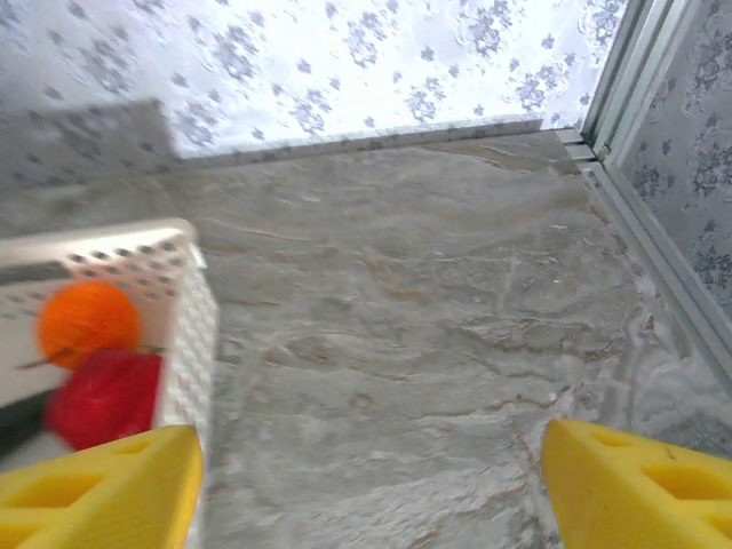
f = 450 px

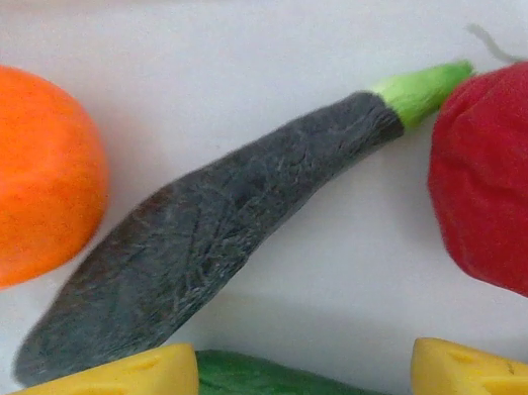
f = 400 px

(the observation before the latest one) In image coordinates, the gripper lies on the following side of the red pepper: right.
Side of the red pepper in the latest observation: right.
